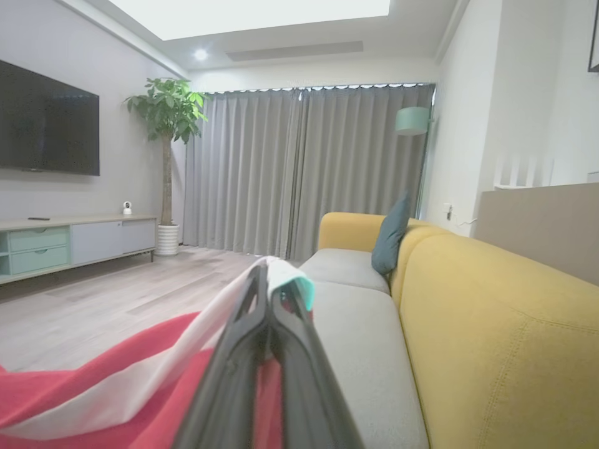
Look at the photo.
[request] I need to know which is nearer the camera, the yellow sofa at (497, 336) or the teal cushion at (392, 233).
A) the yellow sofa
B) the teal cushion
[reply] A
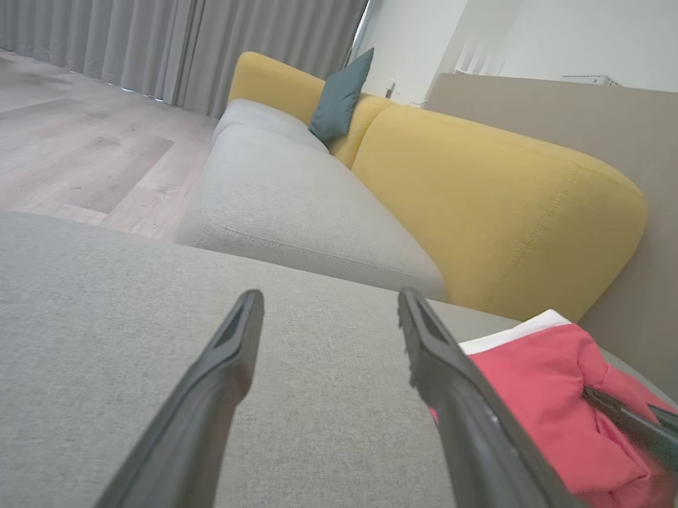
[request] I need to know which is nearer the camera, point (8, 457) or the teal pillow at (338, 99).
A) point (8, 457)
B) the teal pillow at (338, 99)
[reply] A
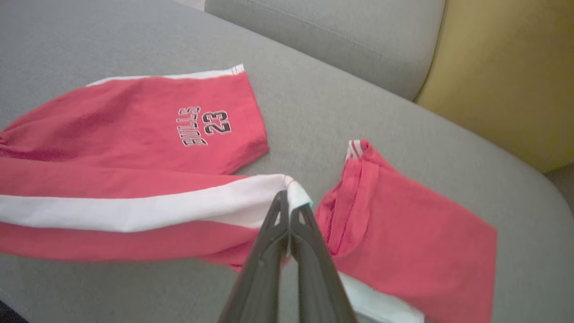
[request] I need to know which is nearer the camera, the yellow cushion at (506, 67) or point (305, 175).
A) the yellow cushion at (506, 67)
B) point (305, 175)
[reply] B
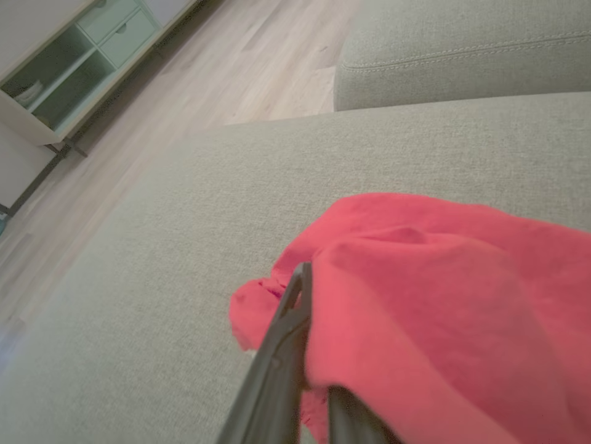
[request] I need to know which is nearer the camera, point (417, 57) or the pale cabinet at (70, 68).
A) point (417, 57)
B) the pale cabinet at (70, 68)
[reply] A
